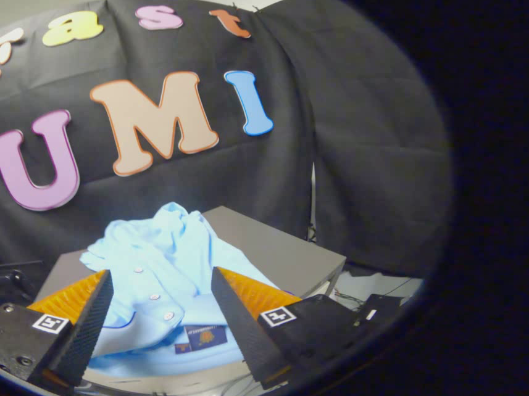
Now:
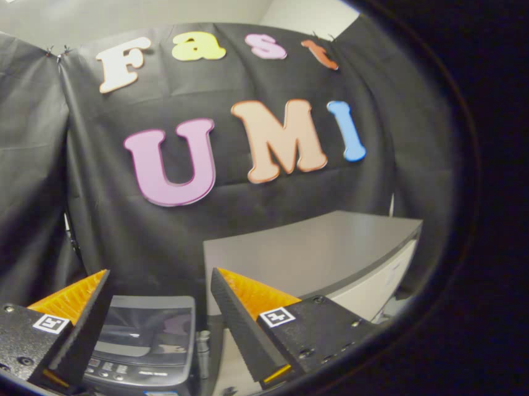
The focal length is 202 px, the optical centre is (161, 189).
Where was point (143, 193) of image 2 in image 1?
[15, 200]
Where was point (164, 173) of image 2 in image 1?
[28, 176]
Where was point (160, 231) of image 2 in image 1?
[40, 237]
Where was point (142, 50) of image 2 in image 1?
[12, 43]
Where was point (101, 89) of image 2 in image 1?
out of view
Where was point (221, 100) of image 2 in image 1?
[83, 85]
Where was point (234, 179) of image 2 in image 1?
[104, 173]
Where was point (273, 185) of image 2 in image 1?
[150, 174]
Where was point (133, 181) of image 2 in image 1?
[4, 187]
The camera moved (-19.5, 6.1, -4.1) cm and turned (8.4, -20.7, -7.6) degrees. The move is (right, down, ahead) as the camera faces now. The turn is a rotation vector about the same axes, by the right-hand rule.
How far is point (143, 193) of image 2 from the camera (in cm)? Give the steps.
In image 1: (15, 200)
Lens distortion: too large to triangulate
Estimated depth ≈ 67.9 cm
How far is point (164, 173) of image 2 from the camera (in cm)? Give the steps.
In image 1: (28, 176)
Lens distortion: too large to triangulate
Estimated depth ≈ 66.2 cm
